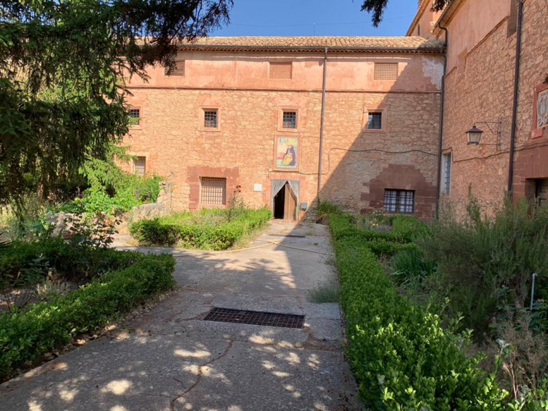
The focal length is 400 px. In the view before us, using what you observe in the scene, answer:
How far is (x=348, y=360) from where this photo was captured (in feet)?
11.2

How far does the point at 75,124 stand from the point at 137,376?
243 centimetres

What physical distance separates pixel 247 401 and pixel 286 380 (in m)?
0.45

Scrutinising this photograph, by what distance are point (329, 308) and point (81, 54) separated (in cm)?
400

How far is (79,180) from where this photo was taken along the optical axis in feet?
46.8

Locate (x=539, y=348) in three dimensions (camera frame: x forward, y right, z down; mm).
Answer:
(2941, 1938, 1041)

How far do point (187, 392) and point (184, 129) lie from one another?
1568cm

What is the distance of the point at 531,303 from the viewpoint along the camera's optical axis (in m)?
3.69

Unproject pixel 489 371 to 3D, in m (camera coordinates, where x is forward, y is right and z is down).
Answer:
(2.85, 1.52, 1.18)

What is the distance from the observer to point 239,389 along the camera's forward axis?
2.97m

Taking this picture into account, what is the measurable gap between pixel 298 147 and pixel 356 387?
571 inches

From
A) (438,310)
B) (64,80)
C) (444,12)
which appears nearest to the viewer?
(438,310)

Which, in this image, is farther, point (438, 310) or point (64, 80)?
point (64, 80)

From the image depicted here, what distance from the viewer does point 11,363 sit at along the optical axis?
2.88 m

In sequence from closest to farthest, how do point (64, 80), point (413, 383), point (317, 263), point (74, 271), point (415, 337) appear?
point (413, 383), point (415, 337), point (64, 80), point (74, 271), point (317, 263)

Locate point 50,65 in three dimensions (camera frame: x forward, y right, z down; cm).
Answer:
(377, -210, -131)

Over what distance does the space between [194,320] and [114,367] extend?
4.38 ft

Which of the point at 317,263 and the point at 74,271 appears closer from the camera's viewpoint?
the point at 74,271

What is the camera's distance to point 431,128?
639 inches

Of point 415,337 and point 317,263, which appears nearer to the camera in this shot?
point 415,337

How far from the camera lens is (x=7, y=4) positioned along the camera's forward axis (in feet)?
13.0

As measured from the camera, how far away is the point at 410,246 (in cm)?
796

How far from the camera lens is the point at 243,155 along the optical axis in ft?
56.7
